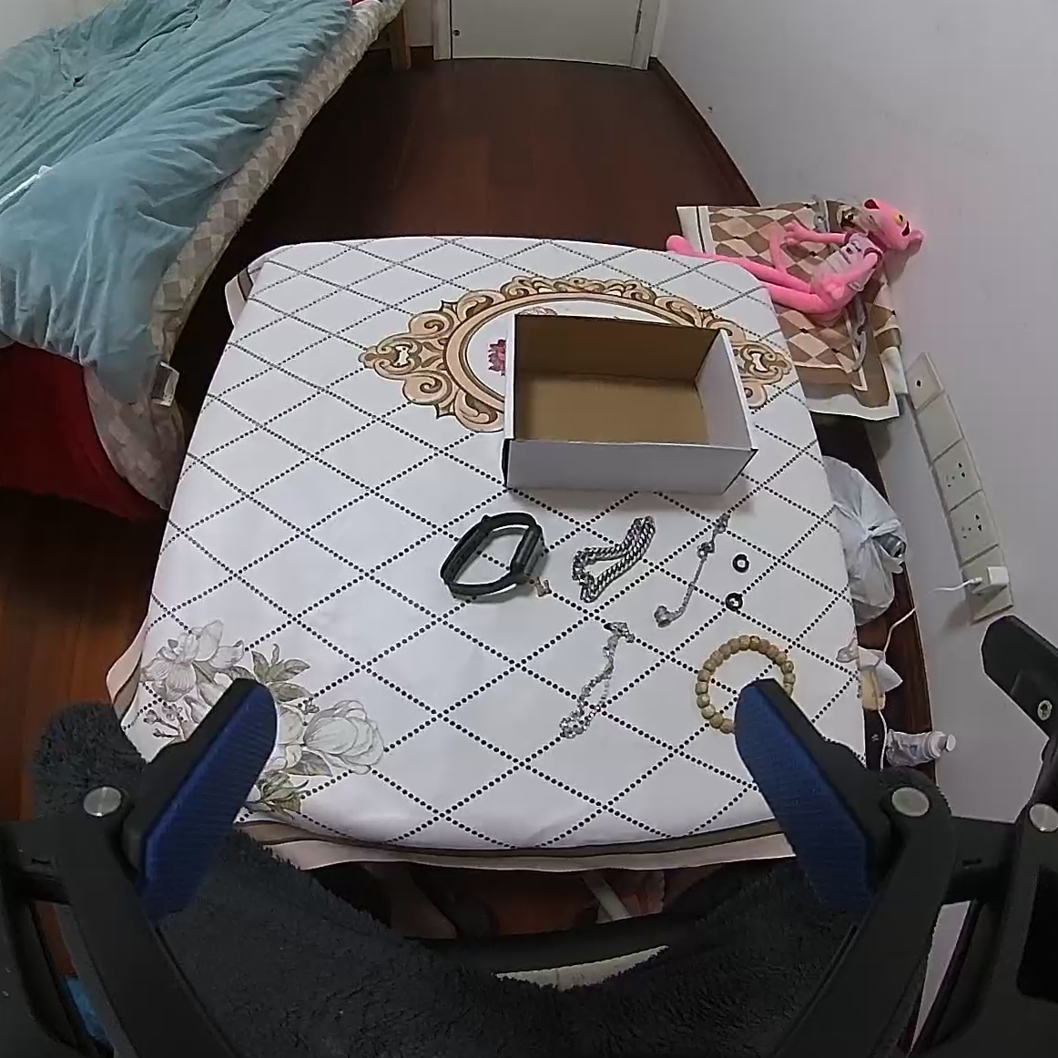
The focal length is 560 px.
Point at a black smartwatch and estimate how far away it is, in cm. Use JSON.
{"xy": [524, 560], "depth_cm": 37.4}
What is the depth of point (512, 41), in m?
1.749
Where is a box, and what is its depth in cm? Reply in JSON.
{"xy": [611, 403], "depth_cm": 46.5}
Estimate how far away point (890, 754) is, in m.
0.694
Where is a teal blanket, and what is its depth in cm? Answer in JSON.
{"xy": [145, 104], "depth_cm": 56.0}
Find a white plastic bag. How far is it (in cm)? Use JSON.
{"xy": [873, 539], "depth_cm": 71.8}
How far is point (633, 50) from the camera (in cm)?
175.1
